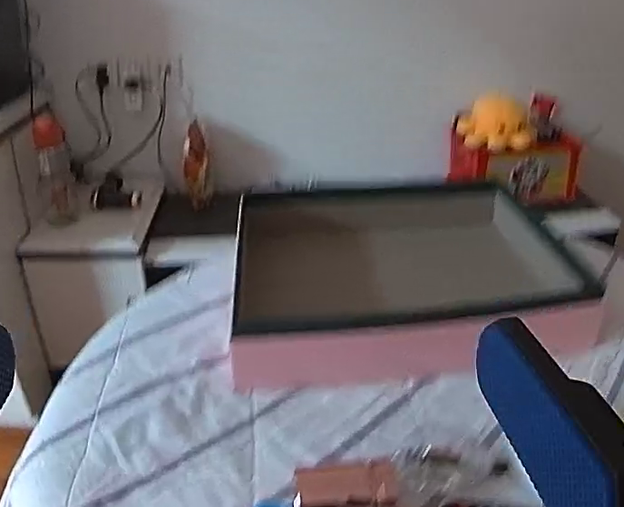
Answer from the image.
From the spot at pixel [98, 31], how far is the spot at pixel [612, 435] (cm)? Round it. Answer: 150
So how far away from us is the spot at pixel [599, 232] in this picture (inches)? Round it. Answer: 51
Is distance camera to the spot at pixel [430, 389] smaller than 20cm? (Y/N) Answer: N
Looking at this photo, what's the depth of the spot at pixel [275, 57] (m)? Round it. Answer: 1.39
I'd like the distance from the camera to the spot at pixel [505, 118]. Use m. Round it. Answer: 1.32
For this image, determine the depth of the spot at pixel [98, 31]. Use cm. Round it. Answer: 131
